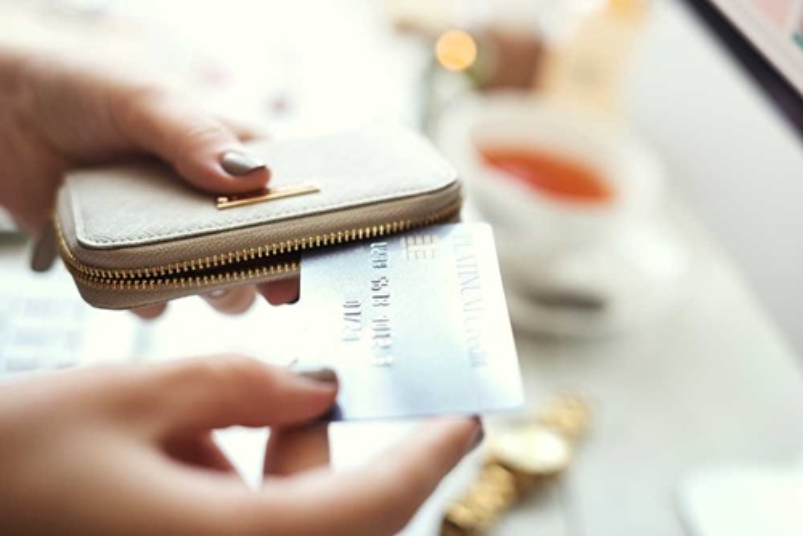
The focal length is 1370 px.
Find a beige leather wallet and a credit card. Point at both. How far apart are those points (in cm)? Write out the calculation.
Beige leather wallet: at (251, 230), depth ≈ 38.9 cm
Credit card: at (411, 324), depth ≈ 36.3 cm
Difference across the image ≈ 5.2 cm
Depth difference = 38.9 − 36.3 = 2.6 cm
Straight-line distance = √(difference across the image² + depth difference²) = √(5.2² + 2.6²) = 5.8 cm
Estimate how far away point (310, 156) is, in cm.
42.7
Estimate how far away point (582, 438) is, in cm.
55.9
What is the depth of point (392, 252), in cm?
38.8
